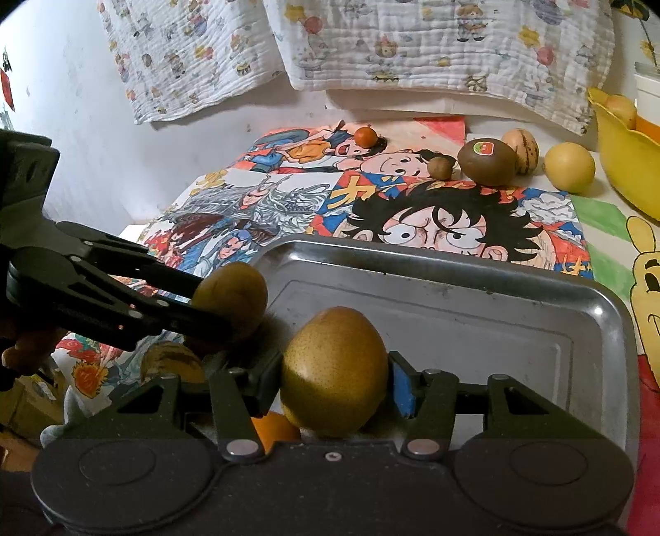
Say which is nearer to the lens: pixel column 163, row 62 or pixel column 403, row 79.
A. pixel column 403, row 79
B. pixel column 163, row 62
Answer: A. pixel column 403, row 79
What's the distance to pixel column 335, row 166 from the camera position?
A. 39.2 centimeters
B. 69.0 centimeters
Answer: A. 39.2 centimeters
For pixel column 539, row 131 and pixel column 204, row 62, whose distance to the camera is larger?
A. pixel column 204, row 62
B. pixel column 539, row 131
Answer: A. pixel column 204, row 62
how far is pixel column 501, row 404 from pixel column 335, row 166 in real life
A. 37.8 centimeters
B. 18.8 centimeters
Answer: A. 37.8 centimeters
